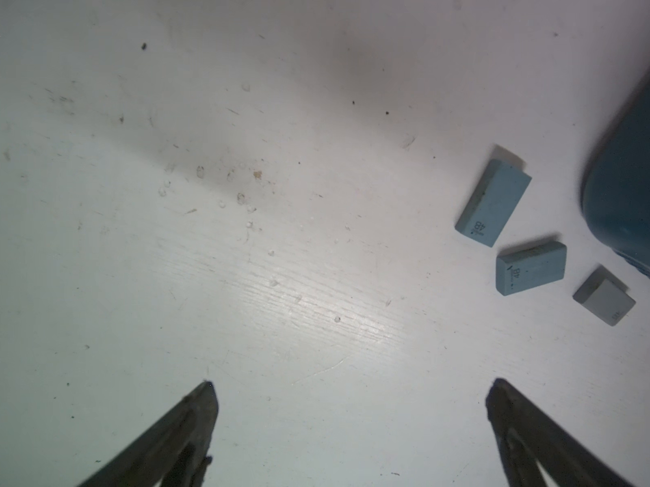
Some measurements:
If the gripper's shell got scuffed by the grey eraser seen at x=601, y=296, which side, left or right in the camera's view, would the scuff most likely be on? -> right
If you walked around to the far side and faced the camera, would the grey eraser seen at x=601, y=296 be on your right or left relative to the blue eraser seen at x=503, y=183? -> left
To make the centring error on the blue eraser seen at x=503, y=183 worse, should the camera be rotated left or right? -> left
